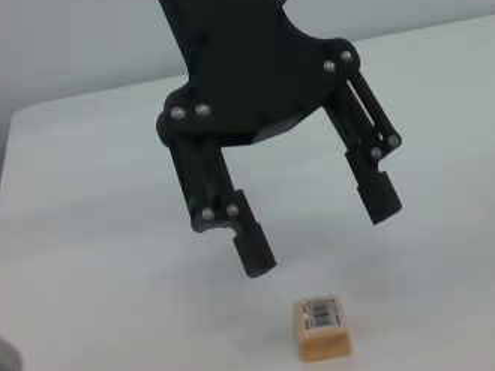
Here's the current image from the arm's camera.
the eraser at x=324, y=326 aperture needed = 2.3cm
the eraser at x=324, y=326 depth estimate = 40.7cm
